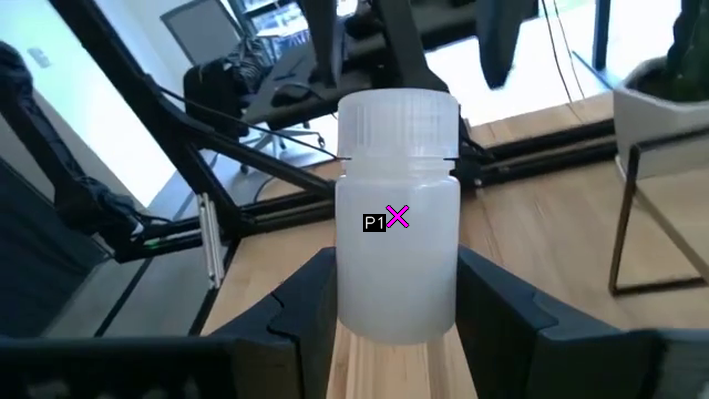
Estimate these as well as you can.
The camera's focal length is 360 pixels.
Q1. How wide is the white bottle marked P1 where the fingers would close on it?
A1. 0.032 m

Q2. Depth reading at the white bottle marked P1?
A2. 0.086 m

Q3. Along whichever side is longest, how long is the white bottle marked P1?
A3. 0.063 m

